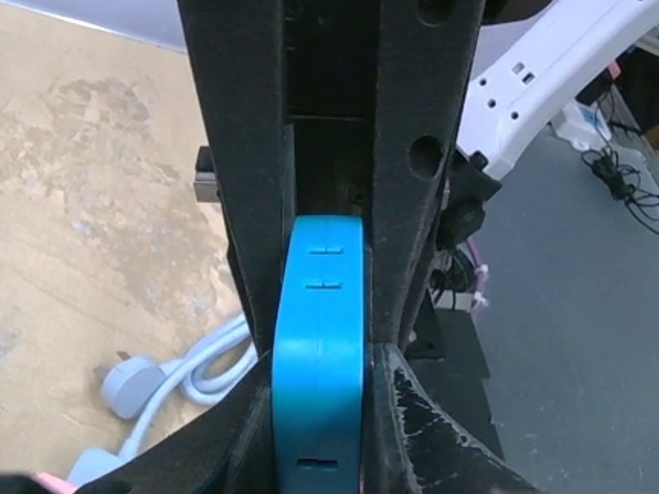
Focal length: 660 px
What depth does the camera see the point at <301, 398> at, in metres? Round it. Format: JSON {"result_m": 0.11}
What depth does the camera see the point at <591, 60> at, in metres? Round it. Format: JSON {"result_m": 0.43}
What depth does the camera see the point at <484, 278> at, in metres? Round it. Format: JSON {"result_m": 0.62}
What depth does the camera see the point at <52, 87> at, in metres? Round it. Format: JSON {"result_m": 0.56}
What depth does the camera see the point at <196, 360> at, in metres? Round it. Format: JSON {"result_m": 0.42}
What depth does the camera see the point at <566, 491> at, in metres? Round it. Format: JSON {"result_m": 0.50}
